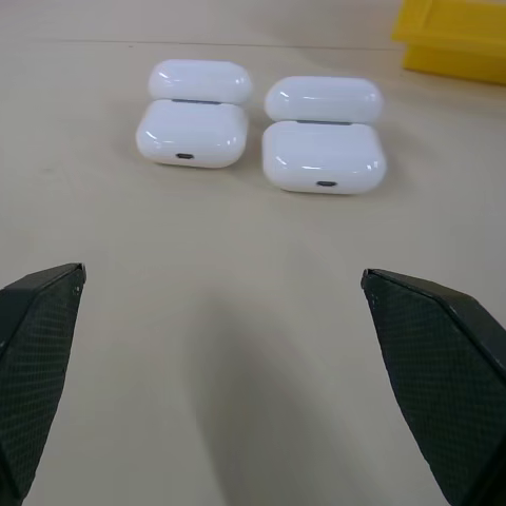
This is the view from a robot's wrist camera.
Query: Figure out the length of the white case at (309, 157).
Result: 5.1 cm.
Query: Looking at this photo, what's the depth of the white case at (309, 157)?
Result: 17.1 cm.
